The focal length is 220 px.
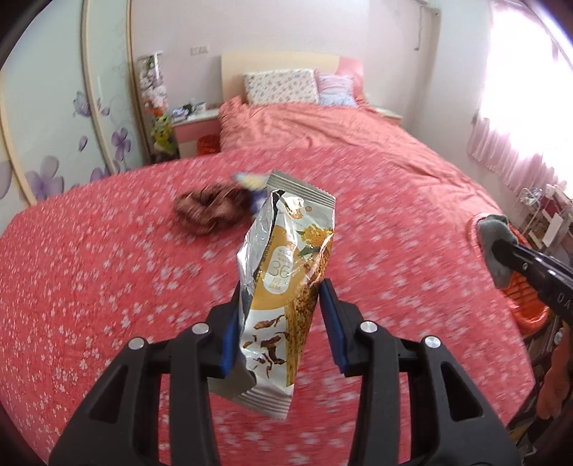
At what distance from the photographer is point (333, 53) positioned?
63.60 inches

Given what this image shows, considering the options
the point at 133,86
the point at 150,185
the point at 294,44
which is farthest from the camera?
the point at 294,44

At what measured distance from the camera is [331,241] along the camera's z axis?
136mm

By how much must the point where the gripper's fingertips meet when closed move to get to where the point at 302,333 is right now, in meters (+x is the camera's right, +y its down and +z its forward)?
(0.009, 0.015, -0.029)

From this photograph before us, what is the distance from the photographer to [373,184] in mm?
346

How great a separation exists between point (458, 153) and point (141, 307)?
2914 millimetres

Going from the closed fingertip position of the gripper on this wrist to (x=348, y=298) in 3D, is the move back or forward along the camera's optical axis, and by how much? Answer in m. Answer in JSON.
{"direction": "forward", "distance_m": 0.067}

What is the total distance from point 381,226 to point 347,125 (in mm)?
1365

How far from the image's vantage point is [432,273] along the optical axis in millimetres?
217

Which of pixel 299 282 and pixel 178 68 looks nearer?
pixel 299 282

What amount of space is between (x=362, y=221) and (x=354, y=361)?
0.772 ft

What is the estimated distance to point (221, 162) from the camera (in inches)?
15.15

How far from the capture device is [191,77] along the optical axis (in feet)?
4.873

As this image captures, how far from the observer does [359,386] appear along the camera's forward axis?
5.43 inches

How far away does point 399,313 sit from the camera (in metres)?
0.184

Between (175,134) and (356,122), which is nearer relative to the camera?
(356,122)

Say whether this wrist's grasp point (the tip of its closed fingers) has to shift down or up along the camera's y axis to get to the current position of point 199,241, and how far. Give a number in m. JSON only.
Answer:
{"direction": "up", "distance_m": 0.026}

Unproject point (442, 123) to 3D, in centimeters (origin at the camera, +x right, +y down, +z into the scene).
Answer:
(193.1, -136.1, 192.0)

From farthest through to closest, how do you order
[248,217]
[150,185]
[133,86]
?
[133,86], [150,185], [248,217]

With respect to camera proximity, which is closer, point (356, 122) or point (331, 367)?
point (331, 367)

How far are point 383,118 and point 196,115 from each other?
1.629 m

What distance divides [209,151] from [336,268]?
5.288ft

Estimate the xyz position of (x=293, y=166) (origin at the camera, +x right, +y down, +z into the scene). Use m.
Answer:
(0.016, -0.118, 0.373)

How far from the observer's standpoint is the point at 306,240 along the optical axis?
12.9cm

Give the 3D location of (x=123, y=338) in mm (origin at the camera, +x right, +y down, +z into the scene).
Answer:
(-154, 99, 149)

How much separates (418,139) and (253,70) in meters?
2.268

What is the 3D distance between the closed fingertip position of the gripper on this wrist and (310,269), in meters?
0.024
